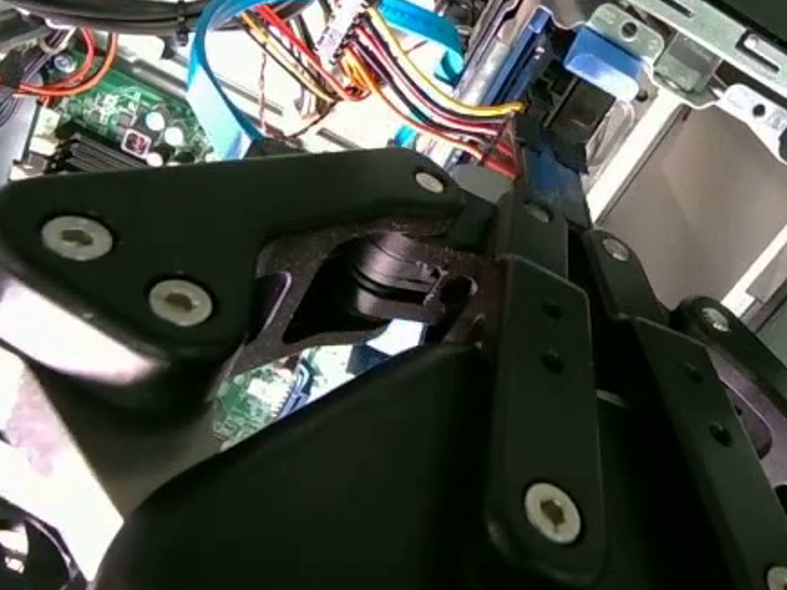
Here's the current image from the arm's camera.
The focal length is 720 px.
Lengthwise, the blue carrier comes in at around two centimetres.
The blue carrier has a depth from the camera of sixteen centimetres.
